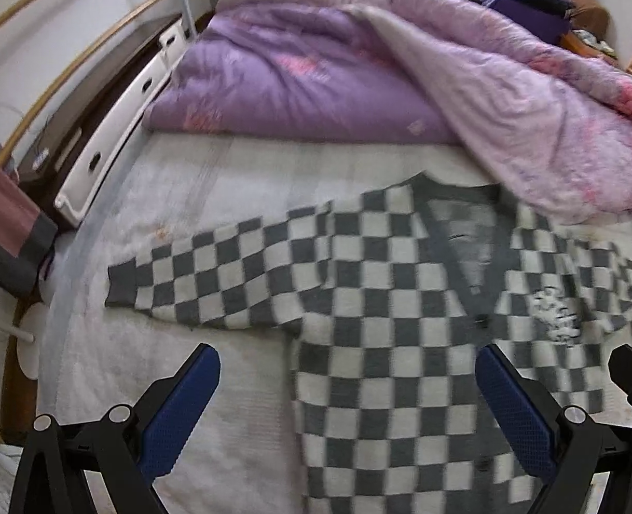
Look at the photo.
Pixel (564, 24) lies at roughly 42.4 inches from the camera.
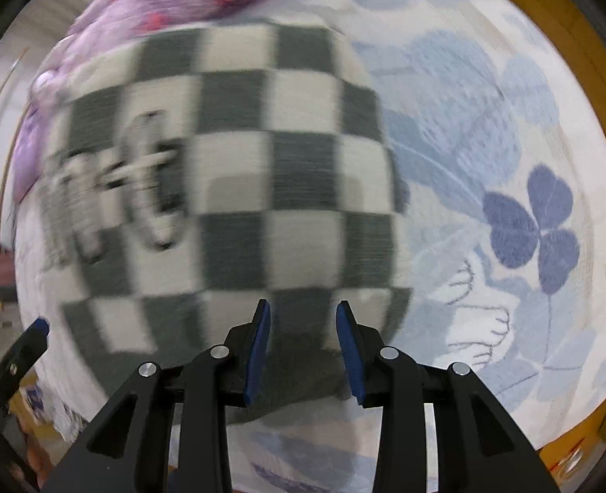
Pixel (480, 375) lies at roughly 7.8 inches from the camera.
